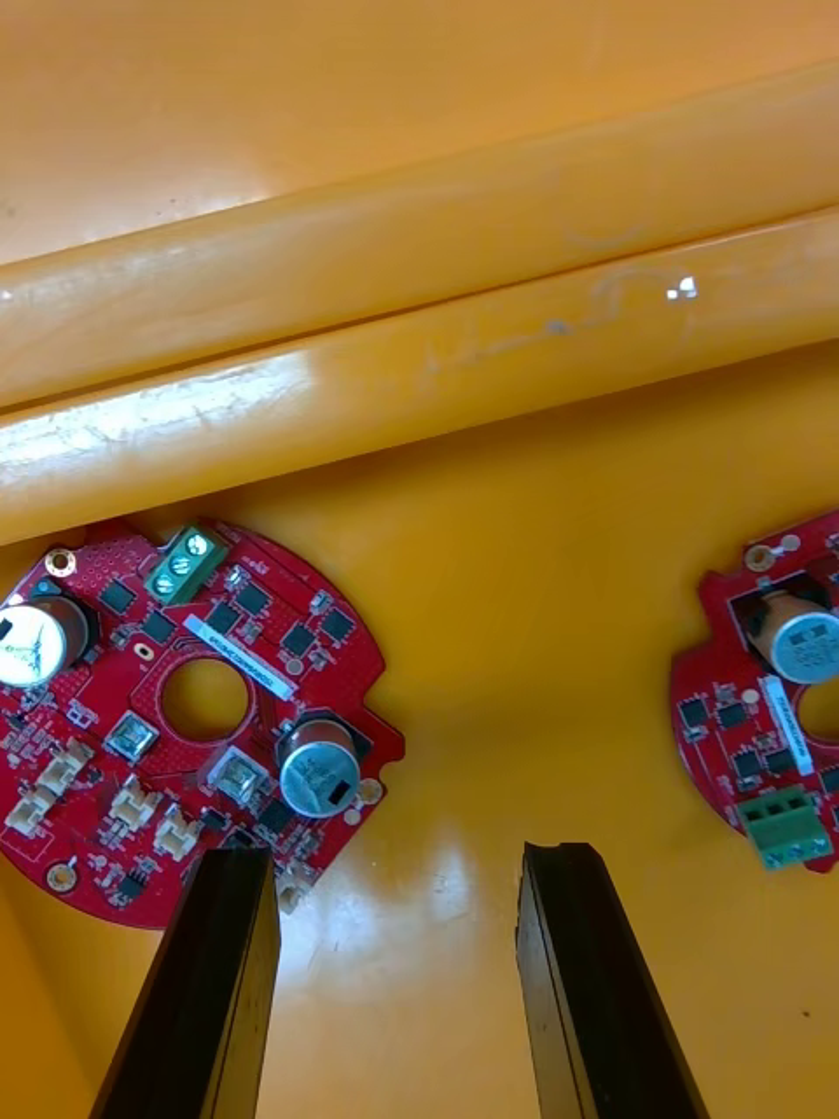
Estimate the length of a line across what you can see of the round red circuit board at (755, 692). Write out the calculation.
Actual span ≈ 3.0 cm
Edges: (672, 692), (804, 692)
Span in pixels = 804 - 672 = 132 px
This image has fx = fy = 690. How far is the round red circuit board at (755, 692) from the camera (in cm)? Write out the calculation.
Depth = focal length × actual span / span in pixels = 690 × 3.0 / 132 = 15.7 cm
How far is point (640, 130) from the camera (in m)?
0.078
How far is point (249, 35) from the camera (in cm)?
13.0
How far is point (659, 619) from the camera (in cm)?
15.8
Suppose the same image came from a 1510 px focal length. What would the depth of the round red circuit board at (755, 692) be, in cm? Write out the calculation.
Depth = focal length × actual span / span in pixels = 1510 × 3.0 / 132 = 34.3 cm
